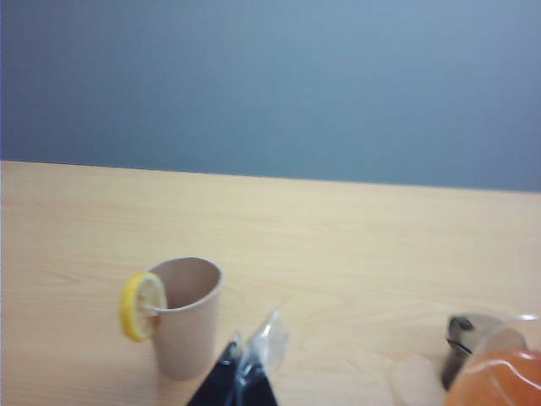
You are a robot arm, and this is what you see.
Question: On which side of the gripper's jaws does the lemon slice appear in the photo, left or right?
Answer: left

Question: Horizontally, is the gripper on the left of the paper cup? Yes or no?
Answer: no

